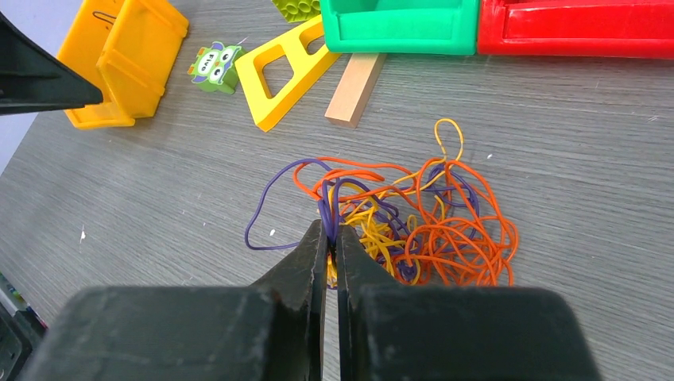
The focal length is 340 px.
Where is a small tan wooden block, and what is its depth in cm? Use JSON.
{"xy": [358, 77], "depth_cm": 28.1}
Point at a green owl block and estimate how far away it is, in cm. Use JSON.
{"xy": [211, 71], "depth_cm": 36.7}
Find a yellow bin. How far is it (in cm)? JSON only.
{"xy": [120, 48], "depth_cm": 37.2}
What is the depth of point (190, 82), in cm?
41.1
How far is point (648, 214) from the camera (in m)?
0.179
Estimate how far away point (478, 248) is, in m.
0.205
